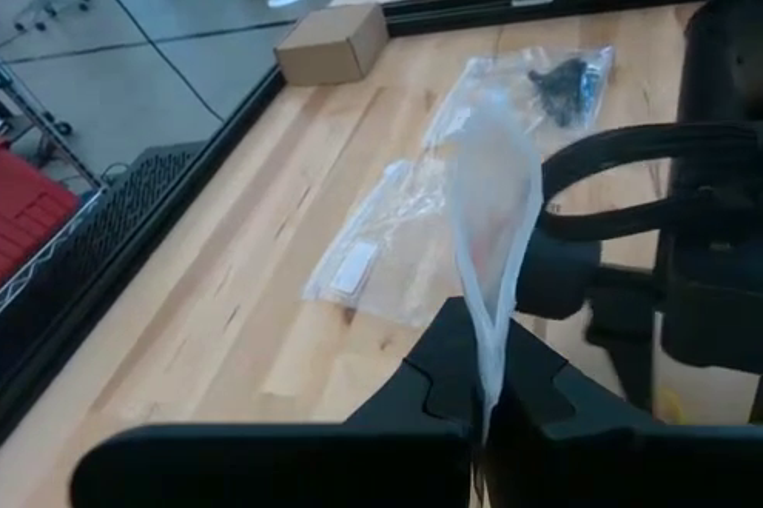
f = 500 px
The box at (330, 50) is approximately 0.138 m in width.
